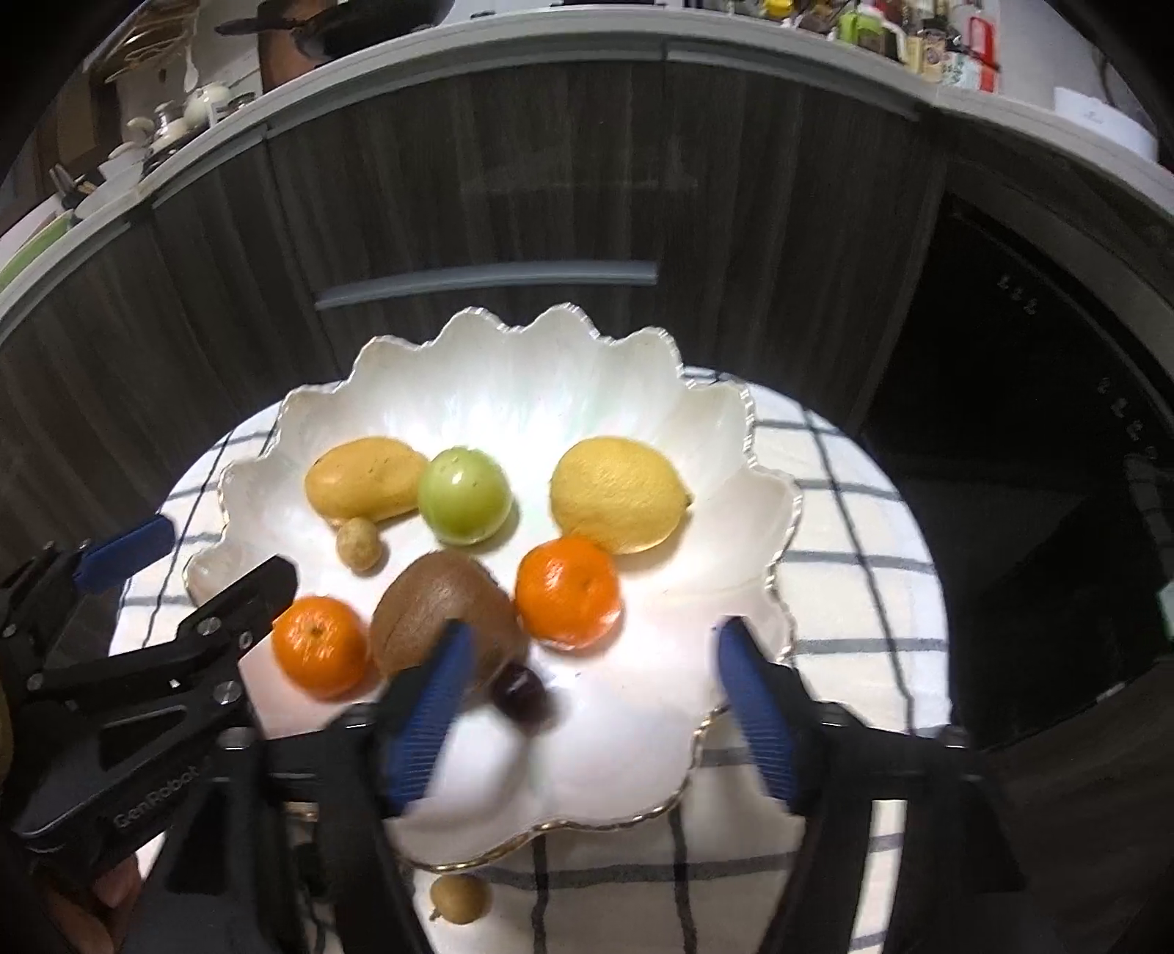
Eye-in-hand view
Carrying the checked cloth near column 844, row 514 to the lemon near column 620, row 493 means a horizontal move to the left in the frame.
The horizontal direction the checked cloth near column 844, row 514 must move in the image to reach the dark cherry near column 520, row 693 is left.
Vertical direction in the photo, the lemon near column 620, row 493 to the dark cherry near column 520, row 693: down.
In image terms, the vertical direction the dark cherry near column 520, row 693 must move to reach the white scalloped dish near column 513, row 367 is up.
Considering only the image's vertical axis, the way the checked cloth near column 844, row 514 lies from the dark cherry near column 520, row 693 is up.
